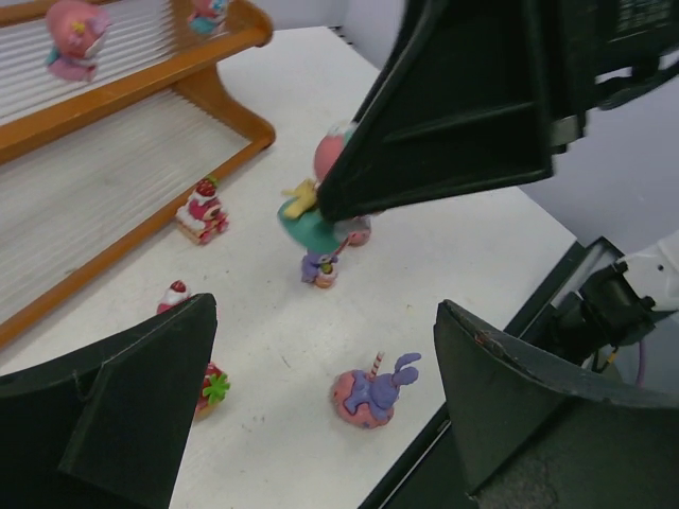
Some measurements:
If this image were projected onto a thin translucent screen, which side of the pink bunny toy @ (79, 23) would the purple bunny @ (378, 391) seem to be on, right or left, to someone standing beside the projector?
right

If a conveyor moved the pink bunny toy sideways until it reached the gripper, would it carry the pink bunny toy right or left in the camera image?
right

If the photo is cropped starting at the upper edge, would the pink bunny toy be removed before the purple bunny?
yes

